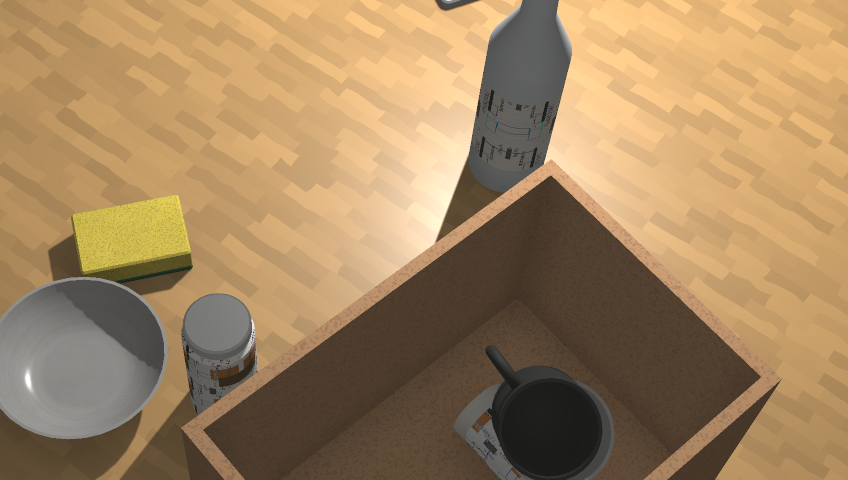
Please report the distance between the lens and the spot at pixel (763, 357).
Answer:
Somewhere near 1.40m.
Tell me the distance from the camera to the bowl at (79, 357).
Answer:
About 1.34m from the camera.
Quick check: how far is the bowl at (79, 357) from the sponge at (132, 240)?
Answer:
Estimated: 0.12m.
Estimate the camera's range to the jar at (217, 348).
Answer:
I'd say 1.20m.
